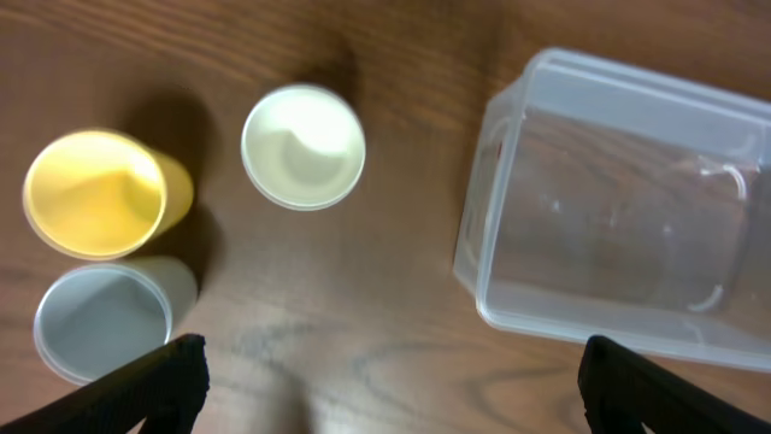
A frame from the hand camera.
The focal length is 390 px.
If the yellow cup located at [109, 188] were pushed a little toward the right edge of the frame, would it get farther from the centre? No.
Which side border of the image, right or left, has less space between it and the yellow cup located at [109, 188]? Left.
